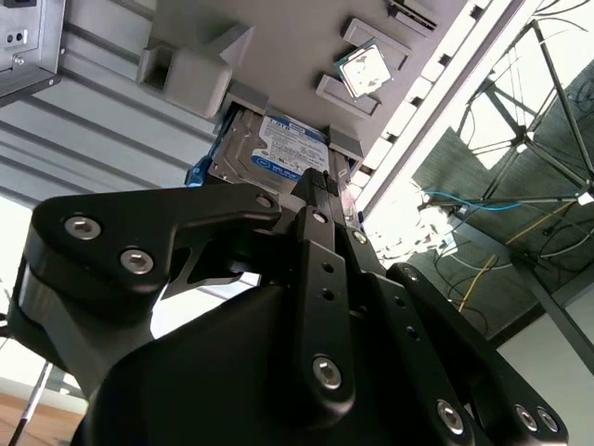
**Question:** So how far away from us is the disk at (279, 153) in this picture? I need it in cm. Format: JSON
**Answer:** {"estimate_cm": 26.2}

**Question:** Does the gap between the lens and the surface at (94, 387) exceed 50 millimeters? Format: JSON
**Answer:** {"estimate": true}

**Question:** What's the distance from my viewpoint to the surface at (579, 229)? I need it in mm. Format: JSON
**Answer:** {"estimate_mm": 1369}

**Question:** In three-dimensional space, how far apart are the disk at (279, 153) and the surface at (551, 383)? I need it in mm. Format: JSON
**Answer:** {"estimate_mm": 1692}

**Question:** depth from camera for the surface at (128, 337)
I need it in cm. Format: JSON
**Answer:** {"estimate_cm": 7.1}

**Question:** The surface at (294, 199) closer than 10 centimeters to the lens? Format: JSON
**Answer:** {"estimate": false}

